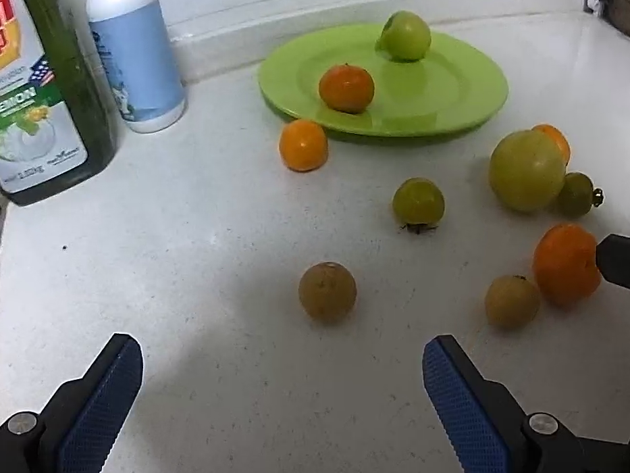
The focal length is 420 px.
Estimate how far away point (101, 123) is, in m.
0.30
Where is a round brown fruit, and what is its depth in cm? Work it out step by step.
Location: (327, 290)
Opposite edges: (327, 261), (327, 324)
Apparent size = 324 - 261 = 63 px
Actual size ≈ 2.9 cm
Distance from the camera = focal length * actual size / apparent size = 420 * 2.9 / 63 = 19.3 cm
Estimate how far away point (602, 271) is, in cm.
12.3
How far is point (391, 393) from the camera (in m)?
0.17
